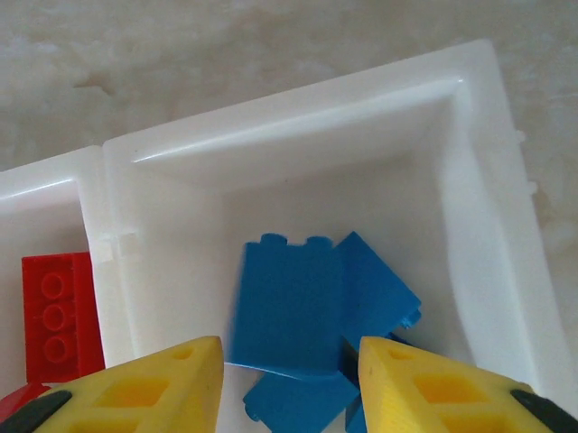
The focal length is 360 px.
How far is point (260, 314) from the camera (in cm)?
13.1
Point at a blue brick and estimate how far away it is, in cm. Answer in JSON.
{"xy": [290, 405], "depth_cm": 14.4}
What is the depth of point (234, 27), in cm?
19.4
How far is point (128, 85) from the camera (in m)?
0.204
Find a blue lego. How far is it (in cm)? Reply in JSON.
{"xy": [285, 331], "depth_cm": 13.1}
